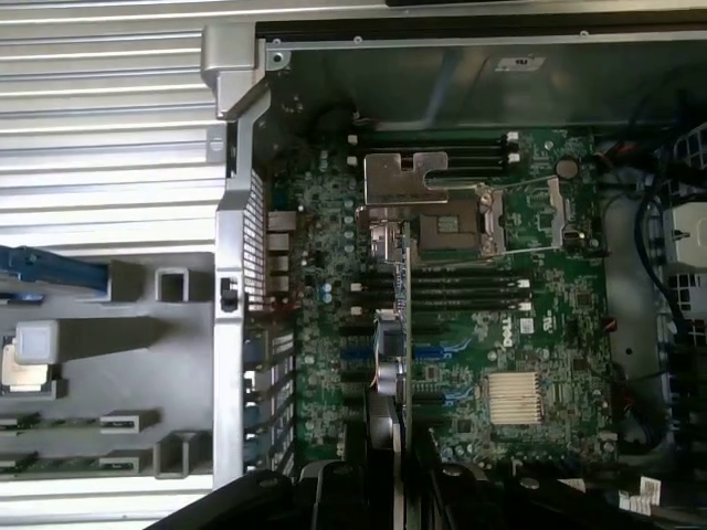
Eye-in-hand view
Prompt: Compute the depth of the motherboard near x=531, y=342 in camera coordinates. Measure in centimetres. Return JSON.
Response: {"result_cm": 39.1}

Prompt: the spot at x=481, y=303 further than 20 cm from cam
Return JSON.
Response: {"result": true}

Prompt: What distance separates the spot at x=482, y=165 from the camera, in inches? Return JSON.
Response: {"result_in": 15.9}

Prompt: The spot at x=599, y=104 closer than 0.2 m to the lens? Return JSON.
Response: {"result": false}

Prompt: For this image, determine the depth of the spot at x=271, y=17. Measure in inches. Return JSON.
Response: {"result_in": 17.7}

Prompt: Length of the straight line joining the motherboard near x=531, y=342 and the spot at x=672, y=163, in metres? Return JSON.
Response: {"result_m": 0.202}

